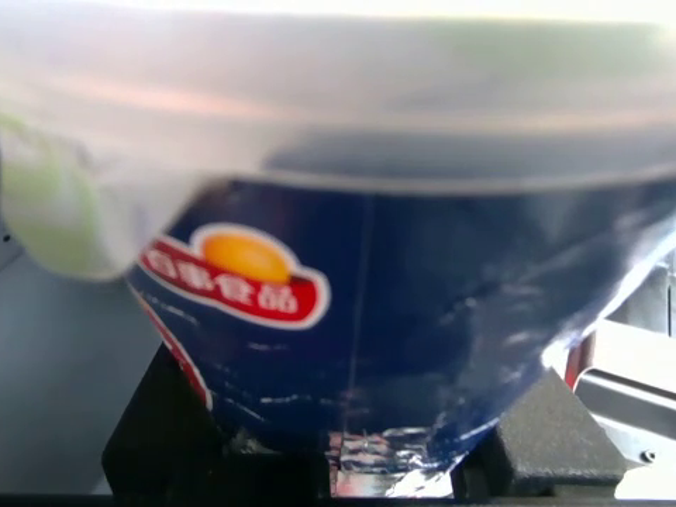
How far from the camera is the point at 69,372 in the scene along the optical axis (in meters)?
0.264

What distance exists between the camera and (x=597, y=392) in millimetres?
398

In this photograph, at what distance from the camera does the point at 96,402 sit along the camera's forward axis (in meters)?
0.254

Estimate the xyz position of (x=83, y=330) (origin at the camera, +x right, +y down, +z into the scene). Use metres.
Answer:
(-0.163, 0.049, 0.281)

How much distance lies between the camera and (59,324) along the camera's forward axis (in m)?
0.283

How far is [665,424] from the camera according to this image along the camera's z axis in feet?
1.265

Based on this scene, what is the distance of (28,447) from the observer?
0.236m

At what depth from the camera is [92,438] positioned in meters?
0.241

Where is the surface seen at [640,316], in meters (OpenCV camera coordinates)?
(0.263, 0.055, 0.428)

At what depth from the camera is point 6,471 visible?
0.747 ft

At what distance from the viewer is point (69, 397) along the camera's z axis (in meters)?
0.255

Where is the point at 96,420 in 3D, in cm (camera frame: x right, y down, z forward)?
(-13.6, 9.4, 24.7)
